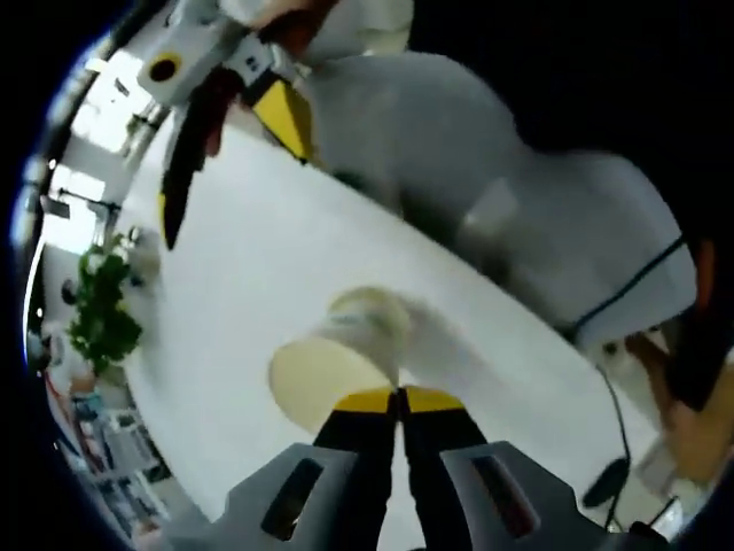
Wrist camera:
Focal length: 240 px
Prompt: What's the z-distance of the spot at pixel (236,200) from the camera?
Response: 36 cm

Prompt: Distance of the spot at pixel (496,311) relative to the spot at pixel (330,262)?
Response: 21 cm

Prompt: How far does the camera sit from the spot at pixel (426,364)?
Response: 26 cm

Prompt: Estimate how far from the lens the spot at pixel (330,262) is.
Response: 30 cm

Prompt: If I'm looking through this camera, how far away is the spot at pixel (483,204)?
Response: 23 cm

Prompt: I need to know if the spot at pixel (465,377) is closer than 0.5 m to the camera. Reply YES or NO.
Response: YES

